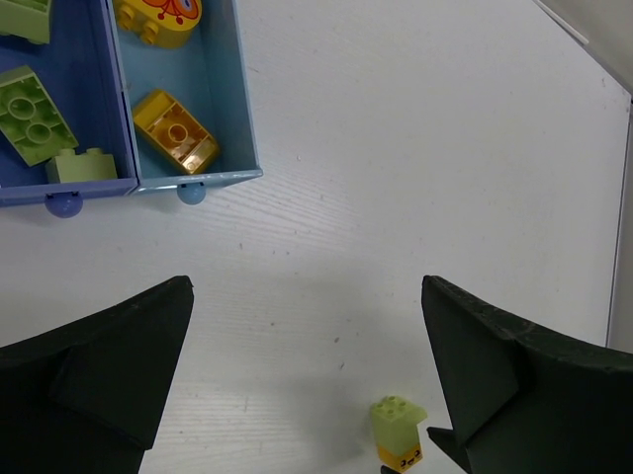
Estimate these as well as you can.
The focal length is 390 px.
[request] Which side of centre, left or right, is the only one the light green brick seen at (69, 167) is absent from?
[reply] right
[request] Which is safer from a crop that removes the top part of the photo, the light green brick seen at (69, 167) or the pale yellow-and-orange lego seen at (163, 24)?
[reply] the light green brick
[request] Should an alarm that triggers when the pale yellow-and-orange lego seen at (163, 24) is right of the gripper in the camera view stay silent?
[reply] yes
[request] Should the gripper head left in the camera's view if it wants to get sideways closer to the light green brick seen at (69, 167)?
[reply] yes
